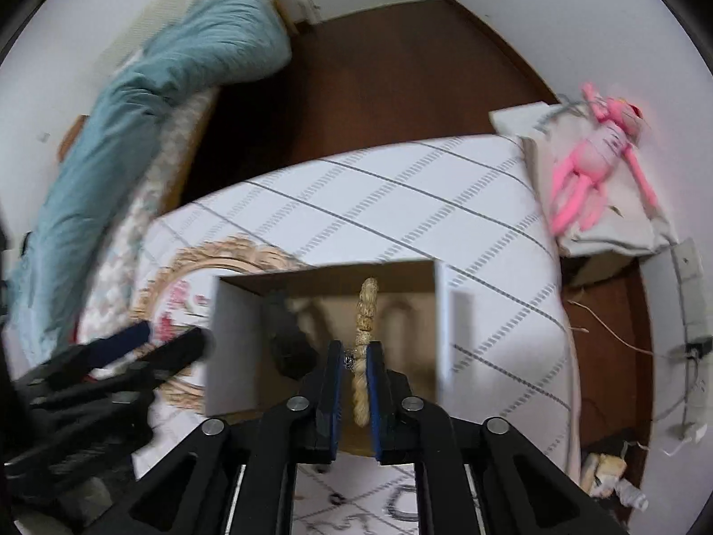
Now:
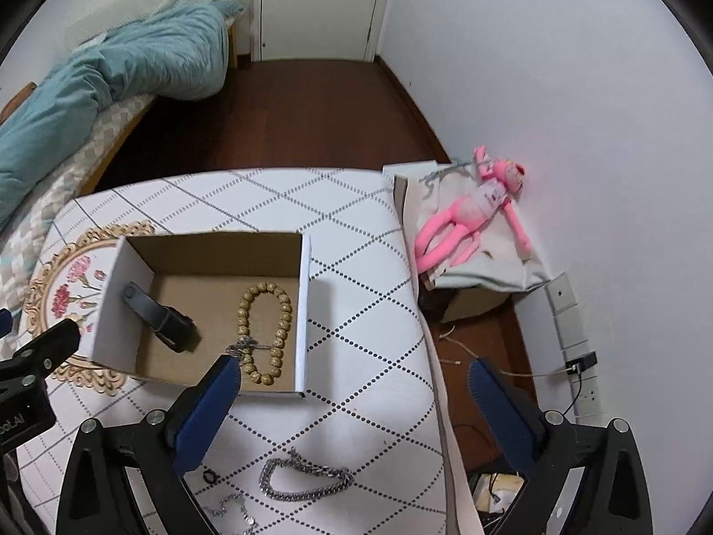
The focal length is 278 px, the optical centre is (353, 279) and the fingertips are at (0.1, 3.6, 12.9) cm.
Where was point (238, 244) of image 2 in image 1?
[359, 272]
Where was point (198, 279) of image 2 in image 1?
[315, 299]
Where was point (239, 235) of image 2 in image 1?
[361, 265]
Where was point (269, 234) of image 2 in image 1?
[396, 263]
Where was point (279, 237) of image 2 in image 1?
[409, 265]
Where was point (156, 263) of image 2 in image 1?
[263, 291]
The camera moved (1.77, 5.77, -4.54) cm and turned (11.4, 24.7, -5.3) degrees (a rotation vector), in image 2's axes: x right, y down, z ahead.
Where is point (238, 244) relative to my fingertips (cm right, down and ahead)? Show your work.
Match in image 1: (359, 272)
Lens distortion: small
With the camera's turn undone = (359, 272) rotated by (-11.4, -24.7, 5.3) degrees = (229, 325)
Shift in y = 325 - 244 = 81 px
Pixels from centre = 325 - 279 = 46 px
Depth = (focal length * move down - pixels from centre * move ahead) / shift = (278 * 5.77 - 46 * (-4.54)) / 81 = (1604.06 - (-208.84)) / 81 = 1812.9 / 81 = 22.4 cm
Right of the camera ~ -9.9 cm
Down from the camera ~ -3.1 cm
Offset = (right, down, depth) - fingertips = (-9.9, -3.1, 22.4) - (0.1, 3.6, 12.9) = (-10.0, -6.7, 9.5) cm
Would closing now pinch that exact spot? no
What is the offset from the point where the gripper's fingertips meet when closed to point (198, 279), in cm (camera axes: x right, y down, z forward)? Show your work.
Match in image 1: (315, 299)
Lens distortion: noticeable, but triangulation still works here
With the camera's turn undone = (315, 299) rotated by (-11.4, -24.7, 5.3) degrees = (166, 355)
Shift in y = 355 - 279 = 76 px
Pixels from centre = 355 - 279 = 76 px
Depth = (focal length * move down - pixels from centre * move ahead) / shift = (278 * 5.77 - 76 * (-4.54)) / 76 = (1604.06 - (-345.04)) / 76 = 1949.1 / 76 = 25.6 cm
Right of the camera ~ -16.1 cm
Down from the camera ~ -0.1 cm
Offset = (right, down, depth) - fingertips = (-16.1, -0.1, 25.6) - (0.1, 3.6, 12.9) = (-16.2, -3.7, 12.7) cm
Would closing now pinch that exact spot? no
